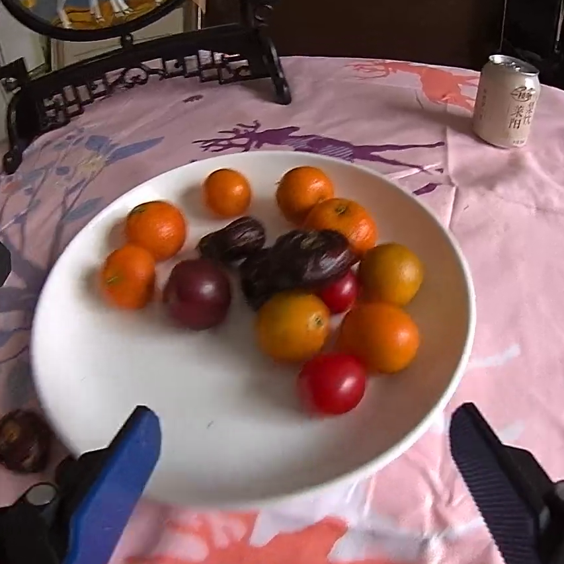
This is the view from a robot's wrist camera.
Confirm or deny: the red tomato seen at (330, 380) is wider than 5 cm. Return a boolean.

false

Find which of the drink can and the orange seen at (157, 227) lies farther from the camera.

the drink can

